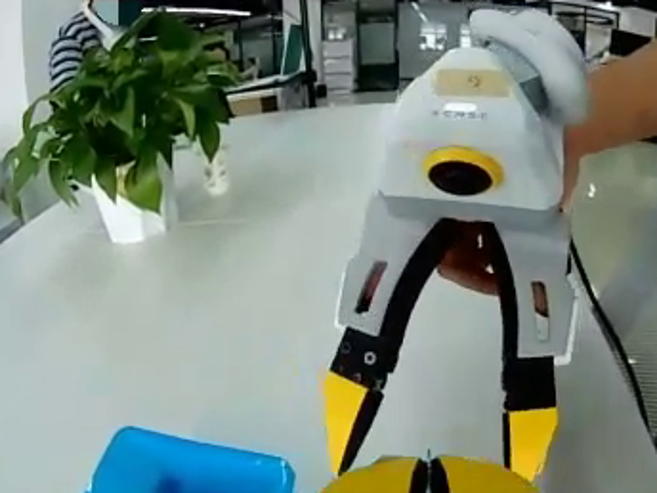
Checking: how far is the point at [125, 161] from my camera right now?
A. 50.2cm
B. 28.7cm
C. 9.4cm
D. 16.4cm
=> A
Give the depth of the point at [163, 83] relative to the camera.
A. 22.4cm
B. 48.4cm
=> B
Can you estimate how far the point at [253, 56] is from the point at [127, 287]?
A. 612.1cm
B. 137.7cm
C. 290.3cm
D. 1290.5cm
=> A
